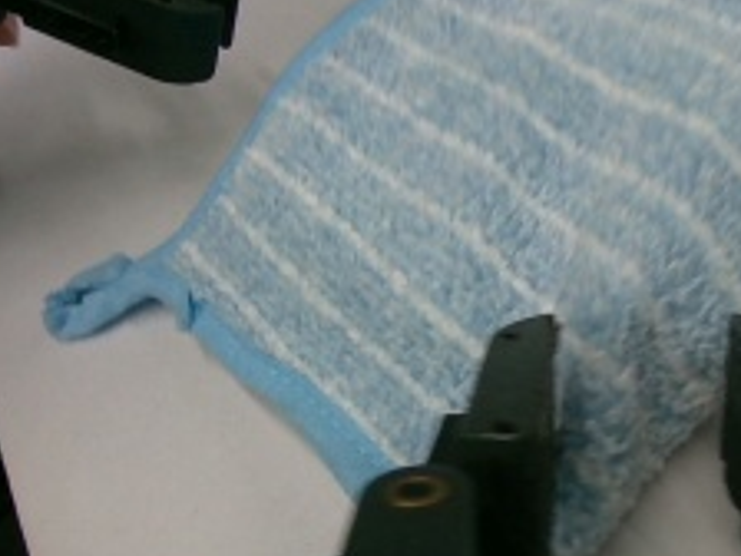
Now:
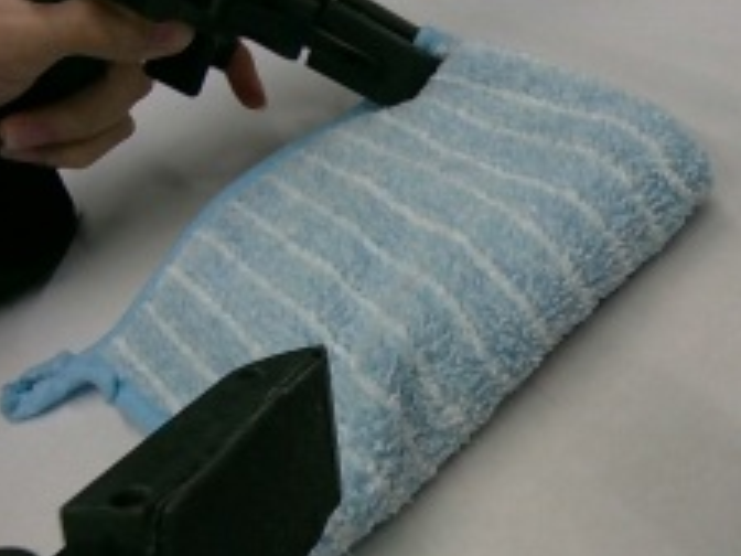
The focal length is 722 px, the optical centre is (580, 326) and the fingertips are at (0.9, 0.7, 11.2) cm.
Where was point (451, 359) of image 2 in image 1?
[704, 315]
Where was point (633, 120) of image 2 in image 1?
out of view
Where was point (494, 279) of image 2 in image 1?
out of view
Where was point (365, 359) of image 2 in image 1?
[581, 311]
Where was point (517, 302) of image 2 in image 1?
out of view
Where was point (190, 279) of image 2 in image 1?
[281, 168]
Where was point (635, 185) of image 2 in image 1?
out of view
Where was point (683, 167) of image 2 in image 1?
out of view
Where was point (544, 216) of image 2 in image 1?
out of view
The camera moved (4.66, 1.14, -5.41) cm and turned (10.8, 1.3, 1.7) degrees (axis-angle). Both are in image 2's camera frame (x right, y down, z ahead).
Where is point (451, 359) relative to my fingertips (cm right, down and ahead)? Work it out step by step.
Match in image 1: (704, 315)
Lens distortion: small
Without the rotation = (704, 315) rotated by (-10.8, -1.3, -1.7) degrees = (690, 449)
Disparity in x = 690 − 451 = 239 px
Pixels from centre = 690 − 580 = 110 px
Depth = (focal length × move right − pixels from centre × move ahead) / disparity = (722 × 4.66 − 110 × (-5.41)) / 239 = (3364.52 − (-595.1)) / 239 = 3959.62 / 239 = 16.6 cm
Right of the camera = (x − centre x) × depth / focal length = (451 − 580) × 16.6 / 722 = -3.0 cm
Down from the camera = (y − centre y) × depth / focal length = (359 − 326) × 16.6 / 722 = 0.8 cm
From the fingertips = (right, down, depth) − fingertips = (-3.0, 0.8, 16.6) − (0.9, 0.7, 11.2) = (-3.9, 0.1, 5.4) cm
Between the fingers? no
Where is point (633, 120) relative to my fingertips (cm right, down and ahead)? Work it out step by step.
Match in image 1: out of view, so can't triangulate
Estimated depth ≈ 19.0 cm
Right of the camera = (x − centre x) × depth / focal length = (633 − 580) × 19.0 / 722 = 1.4 cm
Down from the camera = (y − centre y) × depth / focal length = (120 − 326) × 19.0 / 722 = -5.4 cm
From the fingertips = (right, down, depth) − fingertips = (1.4, -5.4, 19.0) − (0.9, 0.7, 11.2) = (0.5, -6.1, 7.8) cm
Between the fingers? no
